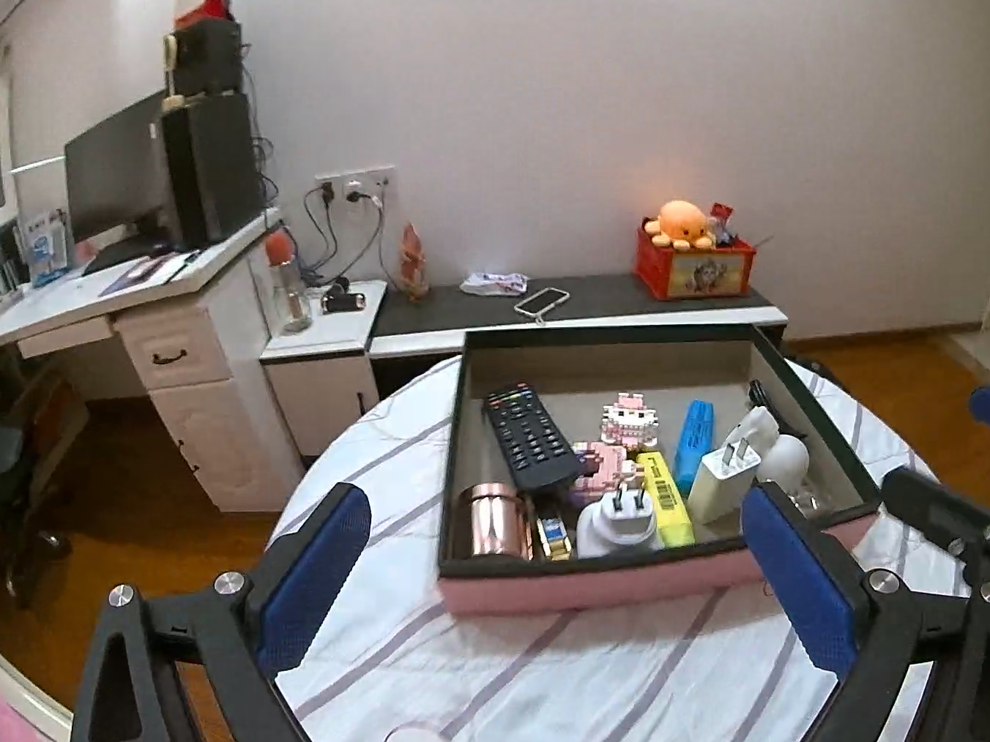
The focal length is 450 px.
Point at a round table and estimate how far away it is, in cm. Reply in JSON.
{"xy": [564, 695], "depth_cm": 19.0}
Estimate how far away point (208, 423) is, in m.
0.863
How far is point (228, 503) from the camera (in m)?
1.016
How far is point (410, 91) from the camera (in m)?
1.039
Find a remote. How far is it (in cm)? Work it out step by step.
Location: (529, 439)
Opposite edges: (501, 451), (558, 428)
Size in pixels = √((558 - 501)² + (451 - 428)²) = 61 px
Real size ≈ 4.3 cm
Distance = focal length · real size / size in pixels = 450 · 4.3 / 61 = 31.7 cm
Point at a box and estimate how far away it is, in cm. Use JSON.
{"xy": [600, 583], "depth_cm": 22.1}
